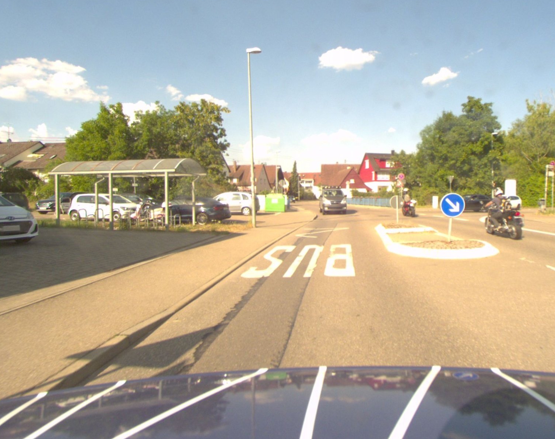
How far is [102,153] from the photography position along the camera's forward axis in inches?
1334

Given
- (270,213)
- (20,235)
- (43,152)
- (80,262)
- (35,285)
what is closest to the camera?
(35,285)

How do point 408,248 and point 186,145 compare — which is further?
point 186,145

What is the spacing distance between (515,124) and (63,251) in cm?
6136

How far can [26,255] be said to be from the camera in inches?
357

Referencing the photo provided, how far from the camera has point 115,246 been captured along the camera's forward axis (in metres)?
10.7

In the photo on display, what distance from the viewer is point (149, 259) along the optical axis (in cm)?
909

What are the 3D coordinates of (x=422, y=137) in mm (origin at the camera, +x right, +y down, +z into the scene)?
(17234, -9607, 36769)

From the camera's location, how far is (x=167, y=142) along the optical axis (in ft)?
120

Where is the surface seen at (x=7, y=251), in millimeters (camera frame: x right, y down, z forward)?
(-6731, 755, 9689)

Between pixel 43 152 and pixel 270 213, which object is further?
pixel 43 152

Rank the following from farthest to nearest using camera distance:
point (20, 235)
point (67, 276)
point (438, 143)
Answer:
point (438, 143)
point (20, 235)
point (67, 276)

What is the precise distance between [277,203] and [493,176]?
24411 millimetres

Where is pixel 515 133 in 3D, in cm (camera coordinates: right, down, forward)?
(3155, -1125, 3954)

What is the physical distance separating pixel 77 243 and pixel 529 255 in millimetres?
12806

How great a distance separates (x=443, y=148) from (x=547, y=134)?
1618cm

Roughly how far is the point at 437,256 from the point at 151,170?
1146 cm

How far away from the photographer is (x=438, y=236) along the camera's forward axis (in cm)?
1183

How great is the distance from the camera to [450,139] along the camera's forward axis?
111 feet

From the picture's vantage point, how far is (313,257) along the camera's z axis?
8865 mm

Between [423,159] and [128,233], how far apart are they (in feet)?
115

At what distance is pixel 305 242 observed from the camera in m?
11.9
